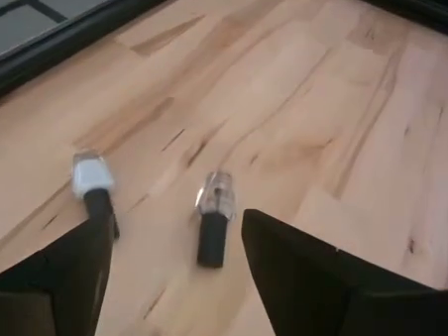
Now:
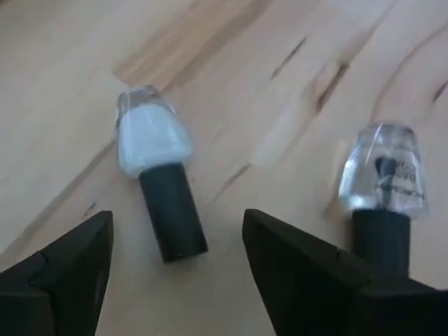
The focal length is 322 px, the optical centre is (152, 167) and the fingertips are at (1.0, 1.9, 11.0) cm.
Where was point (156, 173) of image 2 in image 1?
[92, 194]
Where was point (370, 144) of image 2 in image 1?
[212, 181]
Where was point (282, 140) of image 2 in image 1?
[167, 182]
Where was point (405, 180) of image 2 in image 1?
[227, 198]
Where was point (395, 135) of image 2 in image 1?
[224, 177]
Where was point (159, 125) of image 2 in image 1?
[96, 169]
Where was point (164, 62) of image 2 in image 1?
[101, 139]
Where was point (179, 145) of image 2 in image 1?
[107, 179]
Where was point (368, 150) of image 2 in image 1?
[210, 184]
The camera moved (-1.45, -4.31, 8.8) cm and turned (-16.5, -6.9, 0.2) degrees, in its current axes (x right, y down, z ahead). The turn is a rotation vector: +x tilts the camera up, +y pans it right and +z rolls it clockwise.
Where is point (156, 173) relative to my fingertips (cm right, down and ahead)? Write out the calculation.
In image 1: (92, 194)
Lens distortion: small
With the camera's turn undone = (92, 194) rotated by (16.5, 6.9, -0.2) degrees = (131, 101)
Disparity in y = 101 - 173 = -72 px
Pixels from centre = 101 - 167 = -66 px
Depth = (focal length * move down - pixels from centre * move ahead) / disparity = (322 * (-4.31) - (-66) * 8.8) / (-72) = (-1387.82 - (-580.8)) / (-72) = -807.02 / (-72) = 11.2 cm
Right of the camera = (x - centre x) * depth / focal length = (156 - 152) * 11.2 / 322 = 0.1 cm
Down from the camera = (y - centre y) * depth / focal length = (173 - 167) * 11.2 / 322 = 0.2 cm
From the fingertips = (right, down, depth) - fingertips = (0.1, 0.2, 11.2) - (1.0, 1.9, 11.0) = (-0.9, -1.7, 0.2) cm
Would closing now pinch that exact spot? maybe
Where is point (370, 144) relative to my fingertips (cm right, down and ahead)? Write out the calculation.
In image 1: (212, 181)
Lens distortion: small
With the camera's turn undone = (212, 181) rotated by (16.5, 6.9, -0.2) degrees = (256, 85)
Disparity in x = 256 - 370 = -114 px
Pixels from centre = 256 - 152 = 104 px
Depth = (focal length * move right - pixels from centre * move ahead) / disparity = (322 * (-1.45) - 104 * 8.8) / (-114) = (-466.9 - 915.2) / (-114) = -1382.1 / (-114) = 12.1 cm
Right of the camera = (x - centre x) * depth / focal length = (370 - 152) * 12.1 / 322 = 8.2 cm
Down from the camera = (y - centre y) * depth / focal length = (144 - 167) * 12.1 / 322 = -0.9 cm
From the fingertips = (right, down, depth) - fingertips = (8.2, -0.9, 12.1) - (1.0, 1.9, 11.0) = (7.2, -2.8, 1.1) cm
Would closing now pinch that exact spot? no
